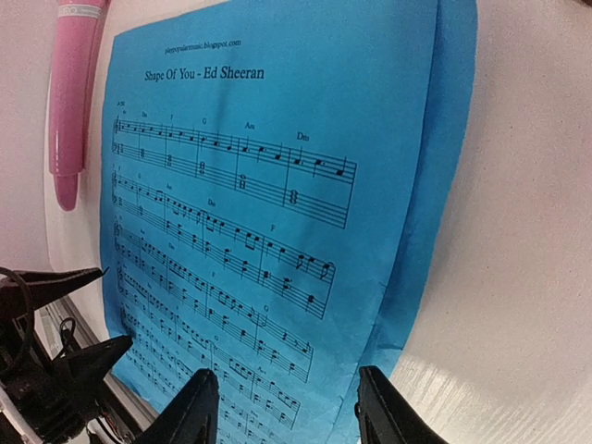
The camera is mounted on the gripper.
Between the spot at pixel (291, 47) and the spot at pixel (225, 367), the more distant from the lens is the spot at pixel (225, 367).
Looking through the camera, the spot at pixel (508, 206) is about 3 in away.
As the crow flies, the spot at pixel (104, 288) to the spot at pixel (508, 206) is 11 in.
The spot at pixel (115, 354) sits 8 in from the camera.
